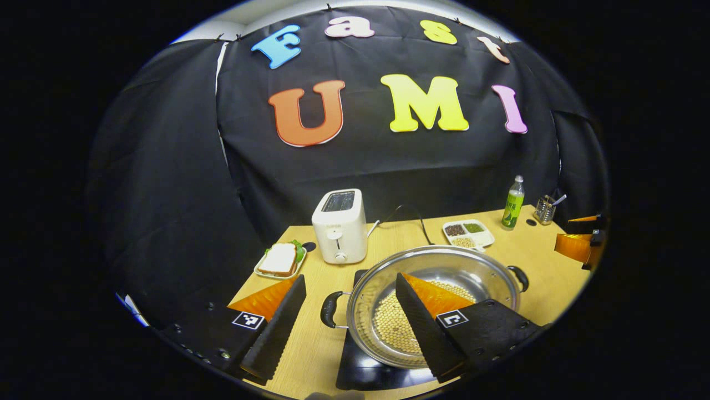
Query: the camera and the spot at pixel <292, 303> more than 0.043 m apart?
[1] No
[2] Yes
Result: 2
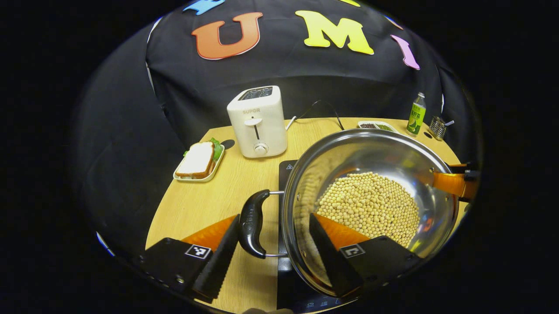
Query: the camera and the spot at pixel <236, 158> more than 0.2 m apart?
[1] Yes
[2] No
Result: 1
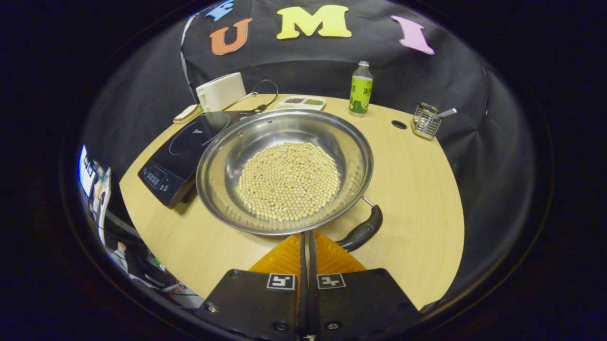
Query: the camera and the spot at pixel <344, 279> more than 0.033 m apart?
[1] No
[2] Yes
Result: 2
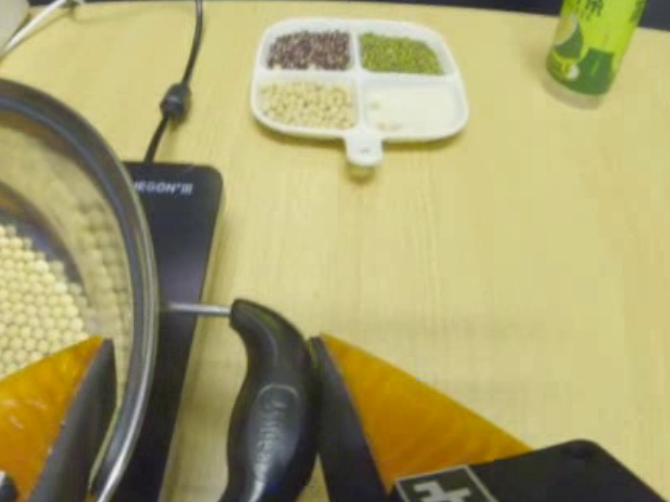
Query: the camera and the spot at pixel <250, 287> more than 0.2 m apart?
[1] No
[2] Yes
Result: 2
